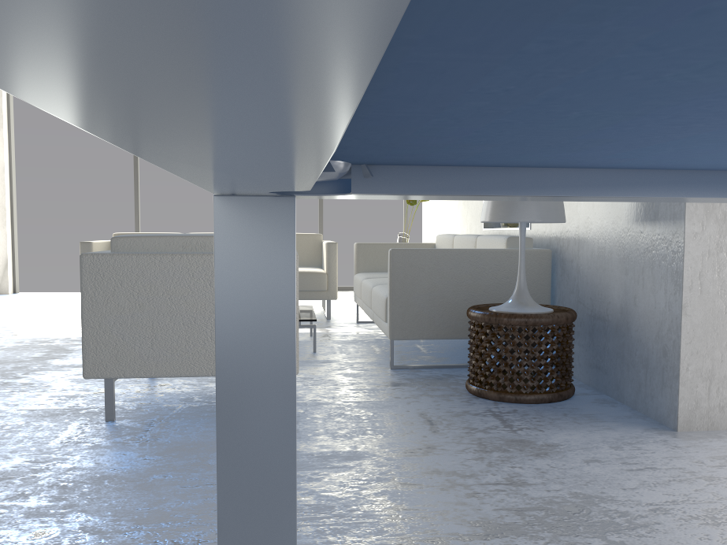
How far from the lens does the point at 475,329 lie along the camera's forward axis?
2.87 m

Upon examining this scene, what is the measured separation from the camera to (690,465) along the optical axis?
6.58 feet

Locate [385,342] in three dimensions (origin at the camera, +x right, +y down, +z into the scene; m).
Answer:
(0.13, 0.43, 4.25)

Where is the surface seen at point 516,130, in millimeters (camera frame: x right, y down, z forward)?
(123, -114, 561)

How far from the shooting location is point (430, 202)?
21.3 ft

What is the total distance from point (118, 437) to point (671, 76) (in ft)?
7.32

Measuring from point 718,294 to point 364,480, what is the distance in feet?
4.48

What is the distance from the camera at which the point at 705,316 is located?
2.33 m

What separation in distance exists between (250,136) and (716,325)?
236cm

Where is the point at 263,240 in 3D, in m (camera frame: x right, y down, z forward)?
(-0.13, -0.04, 0.88)

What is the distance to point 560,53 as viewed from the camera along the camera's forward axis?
1.05 feet

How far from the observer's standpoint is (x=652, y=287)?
2508mm

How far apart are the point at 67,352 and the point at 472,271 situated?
2262 millimetres

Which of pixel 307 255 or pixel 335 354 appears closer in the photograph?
pixel 335 354

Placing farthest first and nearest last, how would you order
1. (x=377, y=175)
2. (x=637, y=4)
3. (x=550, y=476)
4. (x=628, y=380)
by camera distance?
(x=628, y=380) > (x=550, y=476) > (x=377, y=175) > (x=637, y=4)

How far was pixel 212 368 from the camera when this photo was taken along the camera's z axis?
8.12ft

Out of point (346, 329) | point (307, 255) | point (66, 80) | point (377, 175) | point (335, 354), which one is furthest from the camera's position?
point (307, 255)

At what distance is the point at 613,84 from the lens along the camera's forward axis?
387 mm

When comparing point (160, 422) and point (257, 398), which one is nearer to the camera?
point (257, 398)

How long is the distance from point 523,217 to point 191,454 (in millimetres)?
1511

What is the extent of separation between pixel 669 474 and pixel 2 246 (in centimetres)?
714

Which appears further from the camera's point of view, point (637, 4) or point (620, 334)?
point (620, 334)

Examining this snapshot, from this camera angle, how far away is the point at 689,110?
47 cm
